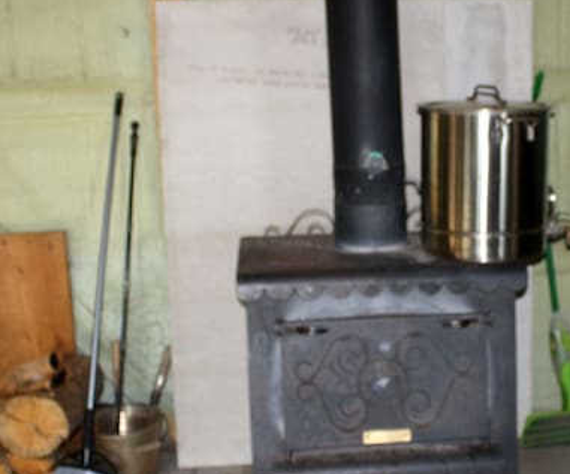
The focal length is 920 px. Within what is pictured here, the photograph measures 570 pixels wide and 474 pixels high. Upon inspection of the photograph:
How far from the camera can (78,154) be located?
290cm

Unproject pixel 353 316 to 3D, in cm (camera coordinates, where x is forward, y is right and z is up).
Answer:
(220, 17, -19)

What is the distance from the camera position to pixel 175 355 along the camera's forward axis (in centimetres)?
288

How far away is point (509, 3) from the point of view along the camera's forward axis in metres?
2.88

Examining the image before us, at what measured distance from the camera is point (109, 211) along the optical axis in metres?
2.85

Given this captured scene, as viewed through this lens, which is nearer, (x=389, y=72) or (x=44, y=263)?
(x=389, y=72)

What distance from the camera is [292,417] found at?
7.33ft

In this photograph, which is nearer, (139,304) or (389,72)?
(389,72)

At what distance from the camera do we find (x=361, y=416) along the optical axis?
224 centimetres

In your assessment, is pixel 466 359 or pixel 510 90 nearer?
pixel 466 359

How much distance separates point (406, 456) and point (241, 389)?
0.78 meters

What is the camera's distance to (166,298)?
118 inches

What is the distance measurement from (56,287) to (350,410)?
1153 mm

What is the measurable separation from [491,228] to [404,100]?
0.72 metres

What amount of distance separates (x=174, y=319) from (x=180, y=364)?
144 millimetres

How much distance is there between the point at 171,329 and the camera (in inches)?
115

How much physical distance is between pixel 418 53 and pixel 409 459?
1277mm

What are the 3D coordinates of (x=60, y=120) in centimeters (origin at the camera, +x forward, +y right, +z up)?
(288, -70, 36)

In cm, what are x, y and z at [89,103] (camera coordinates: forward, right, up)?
(288, -61, 41)

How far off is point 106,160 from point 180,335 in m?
0.60

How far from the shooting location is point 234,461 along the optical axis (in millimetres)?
2919
